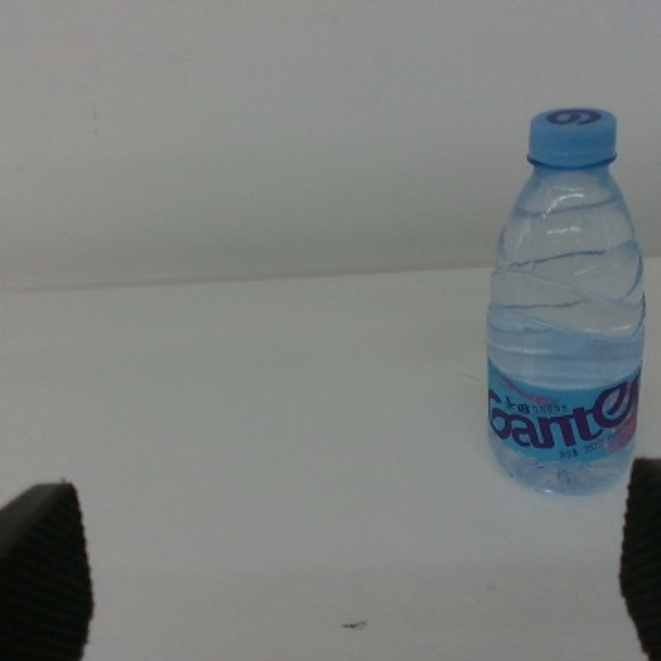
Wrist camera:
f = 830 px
Operator: Judged from the camera's view, is the sentence 'the bottle at (566, 314) is not on the gripper's left' true or false?
Robot: true
Operator: Which of the blue cap at (573, 131) or the bottle at (566, 314) would a wiper moving upward from the image's bottom border reach sooner?
Robot: the bottle
Operator: For a grab at the centre of this view, which way would the grab be too far relative to the bottle at (566, 314), left or right?
Robot: left
Operator: A hand reaching in from which edge of the photo is more likely to knock the blue cap at (573, 131), right or left?
Robot: right
